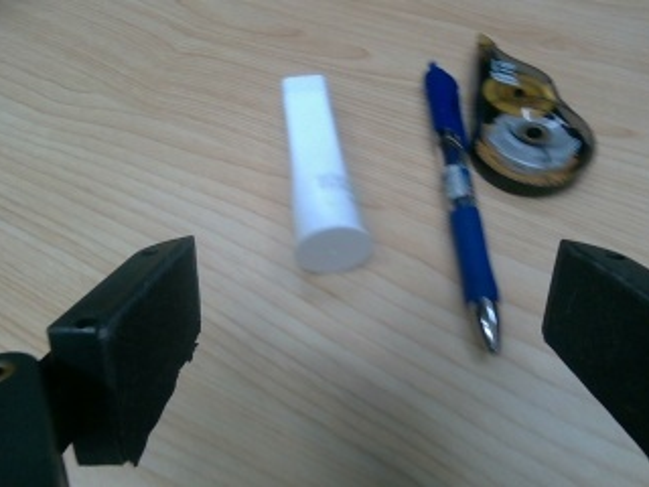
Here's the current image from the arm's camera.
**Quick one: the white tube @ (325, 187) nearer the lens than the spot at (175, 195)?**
yes

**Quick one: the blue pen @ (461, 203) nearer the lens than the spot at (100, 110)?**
yes

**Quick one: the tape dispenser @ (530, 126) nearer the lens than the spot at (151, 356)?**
no

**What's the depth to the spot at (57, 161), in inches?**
about 8 in

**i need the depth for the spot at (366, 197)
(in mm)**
about 179 mm

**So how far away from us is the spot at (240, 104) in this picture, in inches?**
about 8 in

